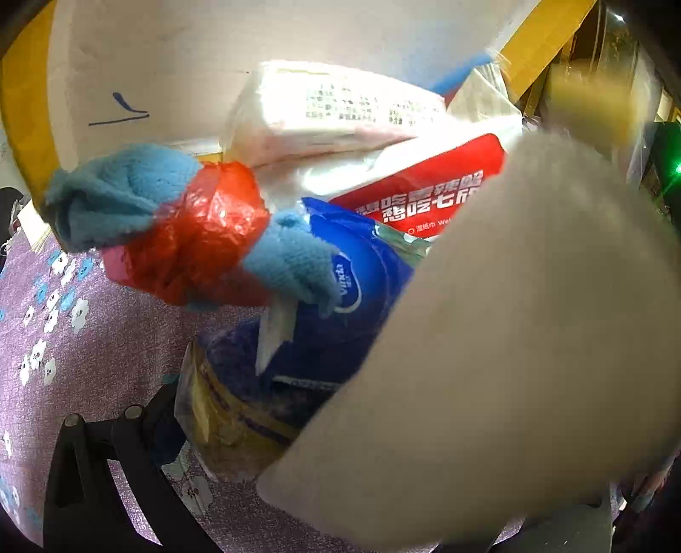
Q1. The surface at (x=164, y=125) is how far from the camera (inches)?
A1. Around 10.5 in

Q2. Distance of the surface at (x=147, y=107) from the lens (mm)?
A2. Around 331 mm

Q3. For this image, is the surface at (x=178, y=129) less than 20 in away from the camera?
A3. Yes

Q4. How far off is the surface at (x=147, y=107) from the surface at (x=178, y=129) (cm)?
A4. Around 22.6 cm

